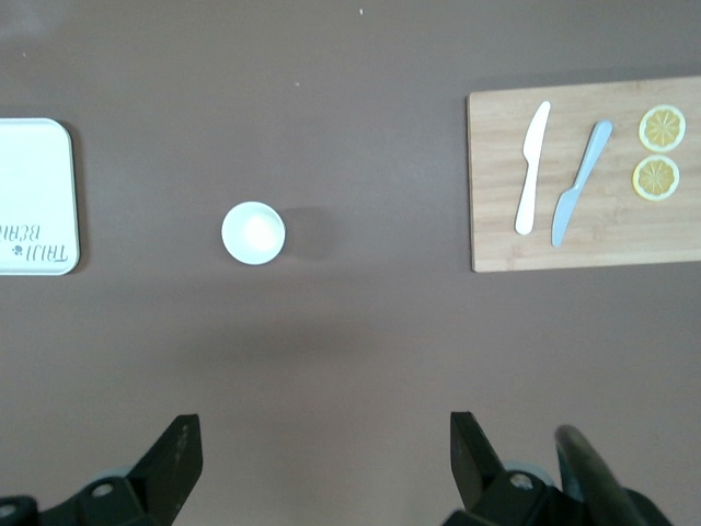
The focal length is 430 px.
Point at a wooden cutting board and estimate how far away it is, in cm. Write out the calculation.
Position in the image: (617, 227)
Edge pixels: (582, 84), (591, 265)
Size in pixels = sqrt((591 - 582)^2 + (265 - 84)^2) = 181 px
Actual size ≈ 23.8 cm
Distance from the camera = focal length * actual size / size in pixels = 430 * 23.8 / 181 = 56.5 cm
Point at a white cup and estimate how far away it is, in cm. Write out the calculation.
Position in the image: (252, 227)
Edge pixels: (230, 210), (276, 256)
Size in pixels = sqrt((276 - 230)^2 + (256 - 210)^2) = 65 px
Actual size ≈ 8.0 cm
Distance from the camera = focal length * actual size / size in pixels = 430 * 8.0 / 65 = 52.9 cm
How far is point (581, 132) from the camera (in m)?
0.552
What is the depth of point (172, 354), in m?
0.624
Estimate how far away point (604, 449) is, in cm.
60.9
